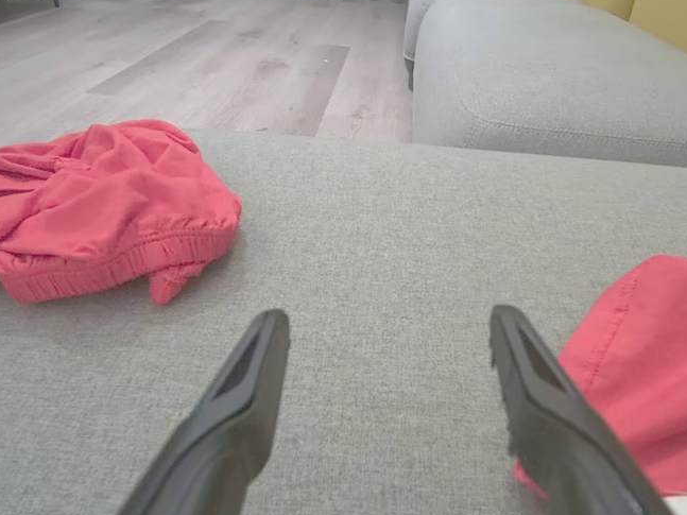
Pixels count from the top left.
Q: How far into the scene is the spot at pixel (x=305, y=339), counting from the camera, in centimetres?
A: 25.0 centimetres
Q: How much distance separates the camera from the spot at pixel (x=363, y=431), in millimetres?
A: 211 millimetres
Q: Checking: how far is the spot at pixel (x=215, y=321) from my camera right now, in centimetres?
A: 26.0 centimetres
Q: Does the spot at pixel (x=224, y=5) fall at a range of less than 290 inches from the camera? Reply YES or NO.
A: YES
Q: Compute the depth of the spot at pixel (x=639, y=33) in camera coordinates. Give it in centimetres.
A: 112.2 centimetres
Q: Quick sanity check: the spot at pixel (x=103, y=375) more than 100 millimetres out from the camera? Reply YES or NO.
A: YES
